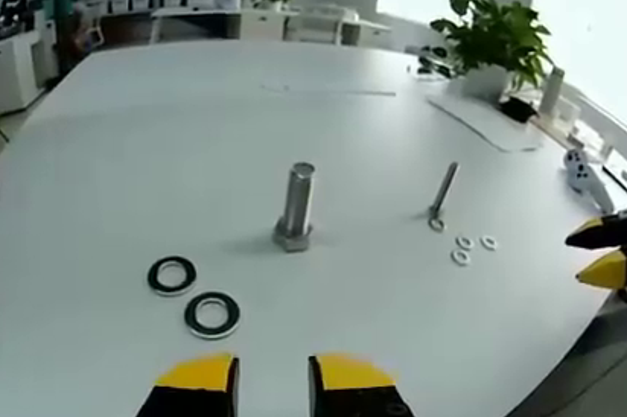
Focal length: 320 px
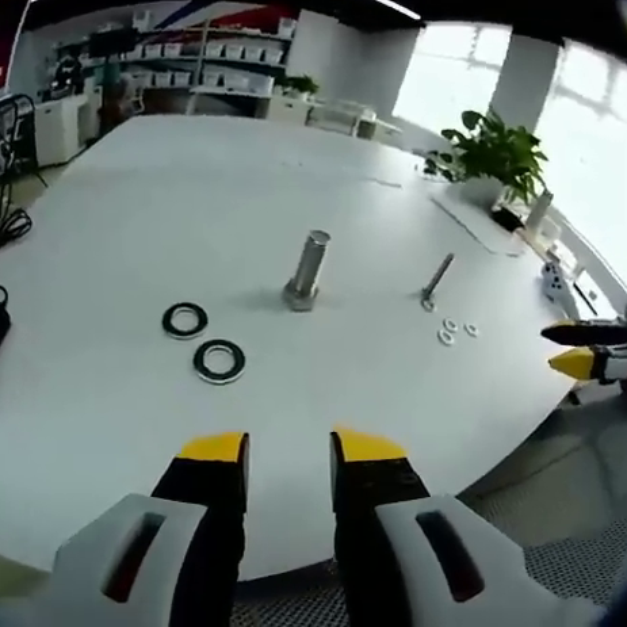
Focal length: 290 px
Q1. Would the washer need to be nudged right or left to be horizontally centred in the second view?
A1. right

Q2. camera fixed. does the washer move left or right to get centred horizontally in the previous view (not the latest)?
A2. right

